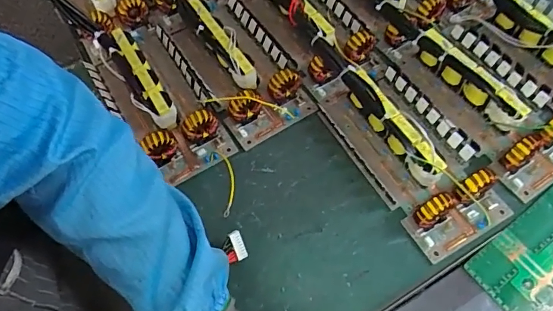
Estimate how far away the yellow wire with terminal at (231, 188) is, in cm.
55.7
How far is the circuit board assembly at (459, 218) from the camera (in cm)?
57.8
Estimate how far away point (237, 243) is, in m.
0.531
